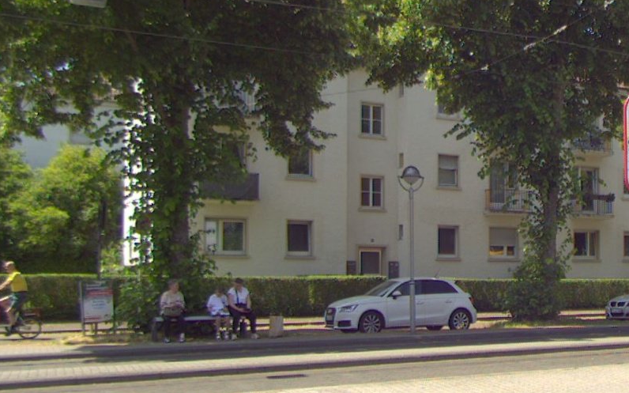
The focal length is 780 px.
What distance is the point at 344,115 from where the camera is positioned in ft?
106

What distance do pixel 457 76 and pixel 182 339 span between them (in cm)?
1050

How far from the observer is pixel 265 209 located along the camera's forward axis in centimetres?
3059

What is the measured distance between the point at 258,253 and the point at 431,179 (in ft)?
25.7

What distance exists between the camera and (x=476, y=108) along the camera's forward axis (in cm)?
2132

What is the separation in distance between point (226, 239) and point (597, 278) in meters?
14.7

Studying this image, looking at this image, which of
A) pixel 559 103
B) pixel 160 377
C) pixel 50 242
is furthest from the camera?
pixel 50 242

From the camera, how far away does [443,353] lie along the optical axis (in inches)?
478

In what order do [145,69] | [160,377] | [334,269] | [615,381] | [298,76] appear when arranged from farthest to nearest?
[334,269]
[298,76]
[145,69]
[160,377]
[615,381]

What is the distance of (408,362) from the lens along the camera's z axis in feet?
38.0

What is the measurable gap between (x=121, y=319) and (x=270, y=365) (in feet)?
24.5

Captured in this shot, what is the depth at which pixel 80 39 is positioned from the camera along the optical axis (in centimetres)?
1807

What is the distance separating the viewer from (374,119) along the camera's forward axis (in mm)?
35313

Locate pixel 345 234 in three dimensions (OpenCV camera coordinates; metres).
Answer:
(1.32, 1.47, 32.16)

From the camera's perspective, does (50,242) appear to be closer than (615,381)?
No

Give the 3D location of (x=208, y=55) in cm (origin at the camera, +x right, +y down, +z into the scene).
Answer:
(-233, -311, 1919)

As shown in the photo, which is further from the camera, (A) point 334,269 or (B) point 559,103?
(A) point 334,269

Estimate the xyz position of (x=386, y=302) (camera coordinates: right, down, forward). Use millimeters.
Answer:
(1790, 2509, 19240)

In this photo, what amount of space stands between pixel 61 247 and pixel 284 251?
1502 cm

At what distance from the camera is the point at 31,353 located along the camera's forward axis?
562 inches

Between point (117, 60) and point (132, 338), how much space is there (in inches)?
220

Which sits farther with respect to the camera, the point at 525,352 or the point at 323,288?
the point at 323,288

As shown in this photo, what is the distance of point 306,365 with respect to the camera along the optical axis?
11.4m
